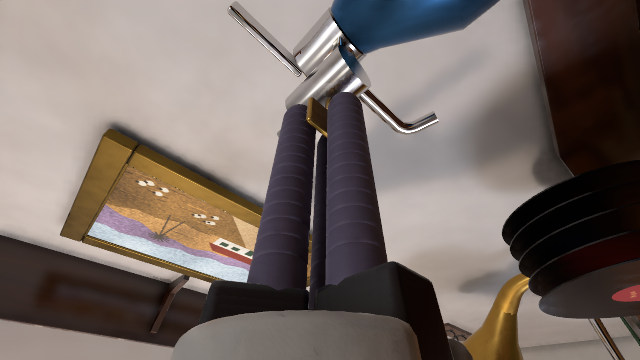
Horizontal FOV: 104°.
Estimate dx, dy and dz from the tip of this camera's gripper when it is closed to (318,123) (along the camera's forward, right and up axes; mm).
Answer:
(-21, -4, -8)

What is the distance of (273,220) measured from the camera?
7.8 centimetres

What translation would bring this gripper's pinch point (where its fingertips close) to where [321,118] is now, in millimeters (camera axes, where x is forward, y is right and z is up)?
(-17, -2, -5)

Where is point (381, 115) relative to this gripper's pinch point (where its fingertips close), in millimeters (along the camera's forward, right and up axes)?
(92, 52, 24)

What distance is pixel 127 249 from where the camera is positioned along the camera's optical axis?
29.05 inches

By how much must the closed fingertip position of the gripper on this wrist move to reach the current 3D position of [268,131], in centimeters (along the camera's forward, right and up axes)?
(31.6, -9.5, 5.3)

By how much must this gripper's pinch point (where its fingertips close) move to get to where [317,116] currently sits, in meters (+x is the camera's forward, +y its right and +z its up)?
(-0.019, -0.004, -0.004)

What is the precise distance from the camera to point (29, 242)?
2.559 ft

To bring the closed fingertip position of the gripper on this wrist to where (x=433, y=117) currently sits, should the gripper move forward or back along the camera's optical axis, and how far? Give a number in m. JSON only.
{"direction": "forward", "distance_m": 0.093}

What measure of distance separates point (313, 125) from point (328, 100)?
3.1cm

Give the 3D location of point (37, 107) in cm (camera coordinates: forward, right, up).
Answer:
(42.9, -47.7, 12.2)

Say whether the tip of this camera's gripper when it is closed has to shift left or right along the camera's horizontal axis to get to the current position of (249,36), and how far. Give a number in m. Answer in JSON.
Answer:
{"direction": "left", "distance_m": 0.098}

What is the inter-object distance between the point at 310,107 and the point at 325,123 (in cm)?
1.0

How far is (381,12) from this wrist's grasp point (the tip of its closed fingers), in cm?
7.3

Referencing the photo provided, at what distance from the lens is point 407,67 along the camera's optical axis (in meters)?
0.365

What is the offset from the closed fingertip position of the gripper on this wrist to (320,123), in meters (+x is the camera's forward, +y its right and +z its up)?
(-0.020, -0.003, -0.008)

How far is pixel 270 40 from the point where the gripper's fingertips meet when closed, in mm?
94

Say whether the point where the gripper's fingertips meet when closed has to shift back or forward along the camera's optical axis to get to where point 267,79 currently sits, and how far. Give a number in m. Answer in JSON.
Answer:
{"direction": "forward", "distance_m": 0.246}

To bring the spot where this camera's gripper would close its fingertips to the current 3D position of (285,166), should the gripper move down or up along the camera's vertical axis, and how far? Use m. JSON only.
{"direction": "down", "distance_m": 0.029}
